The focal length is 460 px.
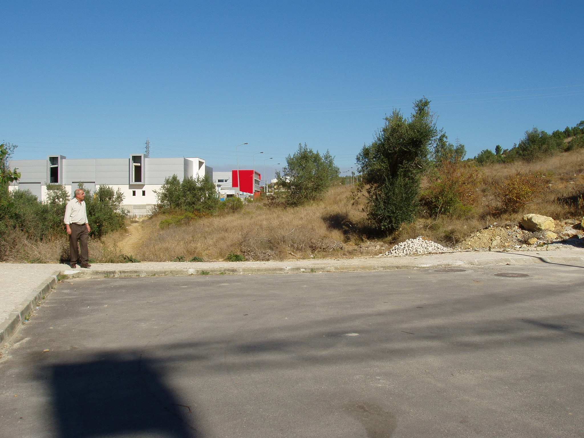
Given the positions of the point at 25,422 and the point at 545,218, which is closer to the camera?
the point at 25,422

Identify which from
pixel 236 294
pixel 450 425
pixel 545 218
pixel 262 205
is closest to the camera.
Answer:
pixel 450 425

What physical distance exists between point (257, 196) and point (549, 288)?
47794 millimetres

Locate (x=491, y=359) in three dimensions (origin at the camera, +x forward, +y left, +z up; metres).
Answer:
(5.00, -2.15, -1.52)

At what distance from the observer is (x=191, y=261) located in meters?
14.4

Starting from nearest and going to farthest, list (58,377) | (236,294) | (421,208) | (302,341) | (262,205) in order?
(58,377)
(302,341)
(236,294)
(421,208)
(262,205)

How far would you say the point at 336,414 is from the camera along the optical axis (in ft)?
12.4

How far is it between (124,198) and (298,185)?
32.5 metres

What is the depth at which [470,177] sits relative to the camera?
2397cm

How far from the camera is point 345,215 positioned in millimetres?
25656

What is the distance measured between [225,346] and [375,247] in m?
14.8

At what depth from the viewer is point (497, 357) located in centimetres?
507

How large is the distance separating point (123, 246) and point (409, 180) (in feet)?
51.1

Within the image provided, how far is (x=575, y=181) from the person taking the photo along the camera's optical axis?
24.6 m

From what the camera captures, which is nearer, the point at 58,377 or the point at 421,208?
the point at 58,377

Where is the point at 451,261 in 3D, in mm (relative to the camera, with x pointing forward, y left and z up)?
(12719, -4361, -1167)

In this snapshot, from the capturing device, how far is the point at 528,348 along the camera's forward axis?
5.37 meters

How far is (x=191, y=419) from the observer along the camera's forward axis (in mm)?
3707

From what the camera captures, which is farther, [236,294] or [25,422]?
[236,294]

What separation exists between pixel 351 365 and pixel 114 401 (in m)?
2.32

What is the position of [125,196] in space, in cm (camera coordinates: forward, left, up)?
(6494, 2334, 313)

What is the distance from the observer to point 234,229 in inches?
935

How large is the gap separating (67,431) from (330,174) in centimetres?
4100
